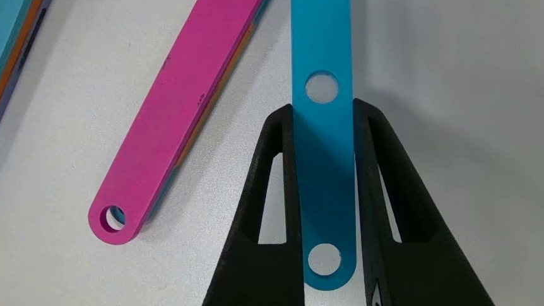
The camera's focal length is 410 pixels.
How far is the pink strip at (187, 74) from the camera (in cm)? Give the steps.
Actual size ≈ 2.0 cm
Edge pixels: (164, 63), (215, 89)
Size in pixels = √((215 - 164)² + (89 - 63)²) = 57 px
Distance = focal length · actual size / size in pixels = 410 · 2.0 / 57 = 14.4 cm
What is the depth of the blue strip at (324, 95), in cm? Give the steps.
Actual size ≈ 1.8 cm
Edge pixels: (293, 97), (352, 95)
Size in pixels = √((352 - 293)² + (97 - 95)²) = 59 px
Distance = focal length · actual size / size in pixels = 410 · 1.8 / 59 = 12.5 cm
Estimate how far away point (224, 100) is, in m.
0.151
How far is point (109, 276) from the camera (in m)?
0.155
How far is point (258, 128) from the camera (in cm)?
14.9
